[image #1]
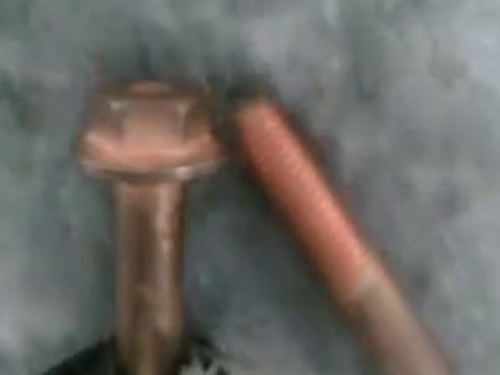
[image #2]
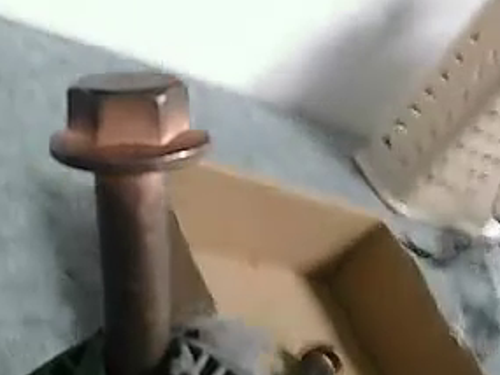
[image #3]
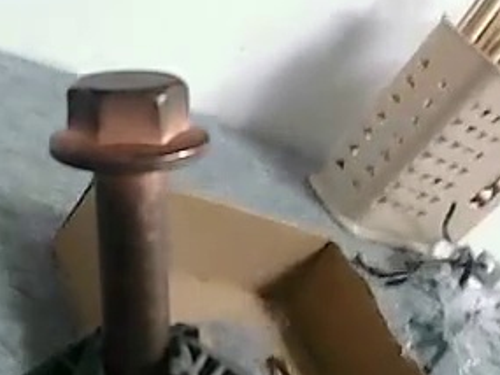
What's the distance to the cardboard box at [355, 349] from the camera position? About 39.8 centimeters.
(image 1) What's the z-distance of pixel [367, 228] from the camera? About 11.1 centimeters.
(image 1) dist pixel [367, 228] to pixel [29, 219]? About 4.7 centimeters.
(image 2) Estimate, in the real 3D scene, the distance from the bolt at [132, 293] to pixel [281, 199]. About 28.5 centimeters.
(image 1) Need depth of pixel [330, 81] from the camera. About 10.4 centimeters.
